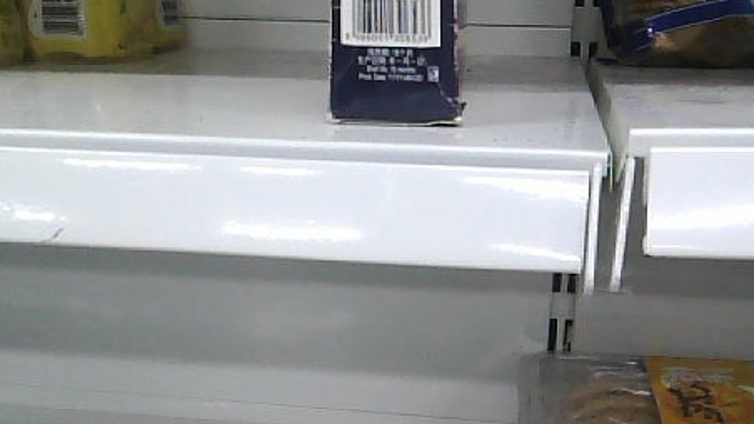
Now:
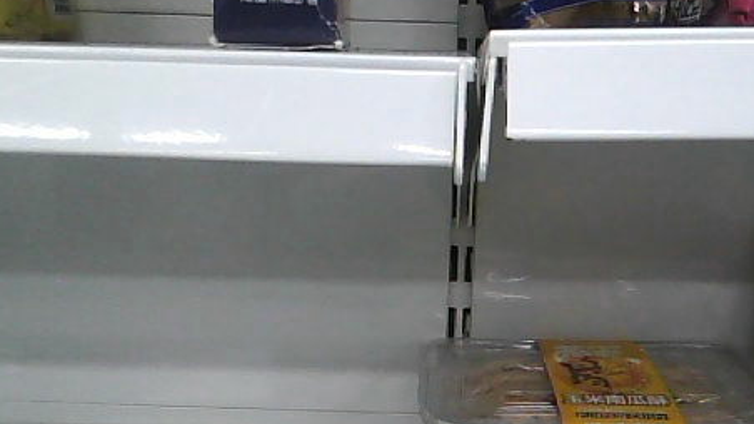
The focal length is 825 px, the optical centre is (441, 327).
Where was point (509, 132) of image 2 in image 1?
[646, 247]
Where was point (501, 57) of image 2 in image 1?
[639, 157]
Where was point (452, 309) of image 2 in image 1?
[554, 320]
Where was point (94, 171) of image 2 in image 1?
hidden
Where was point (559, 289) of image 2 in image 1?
[668, 304]
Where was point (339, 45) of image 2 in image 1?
[459, 120]
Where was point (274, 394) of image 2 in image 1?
[372, 398]
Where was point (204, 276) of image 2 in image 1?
[305, 281]
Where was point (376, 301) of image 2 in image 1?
[476, 310]
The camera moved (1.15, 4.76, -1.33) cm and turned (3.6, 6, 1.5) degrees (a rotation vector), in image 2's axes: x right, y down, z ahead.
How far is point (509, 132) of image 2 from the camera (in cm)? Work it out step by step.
Same point in image 1: (646, 247)
Lens distortion: small
Without the rotation = (646, 247) rotated by (-3.6, -6, -1.5) degrees = (554, 296)
Shift in y = 296 - 132 = 164 px
Pixels from centre = 296 - 327 = -31 px
Depth = (focal length × move down - pixels from centre × move ahead) / shift = (825 × 4.76 - (-31) × (-1.33)) / 164 = (3927 - 41.23) / 164 = 3885.77 / 164 = 23.7 cm
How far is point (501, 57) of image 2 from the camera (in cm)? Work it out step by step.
Same point in image 1: (639, 157)
Lens distortion: small
Without the rotation = (639, 157) rotated by (-3.6, -6, -1.5) degrees = (544, 209)
Shift in y = 209 - 57 = 152 px
Pixels from centre = 209 - 327 = -118 px
Depth = (focal length × move down - pixels from centre × move ahead) / shift = (825 × 4.76 - (-118) × (-1.33)) / 152 = (3927 - 156.94) / 152 = 3770.06 / 152 = 24.8 cm
